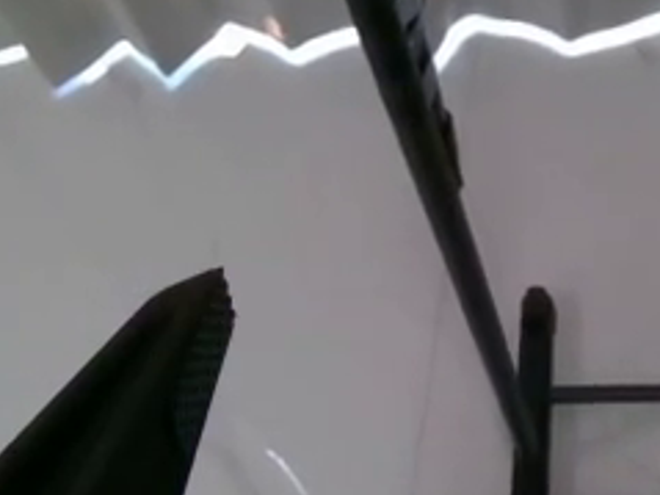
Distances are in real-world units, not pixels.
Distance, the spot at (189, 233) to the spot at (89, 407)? 1.049 meters.
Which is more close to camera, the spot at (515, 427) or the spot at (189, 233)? The spot at (515, 427).
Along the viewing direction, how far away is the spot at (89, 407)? 0.194 meters.
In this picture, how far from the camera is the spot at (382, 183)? 1.185 meters.
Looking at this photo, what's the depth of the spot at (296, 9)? 1.275 meters.
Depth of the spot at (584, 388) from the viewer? 0.955 meters.
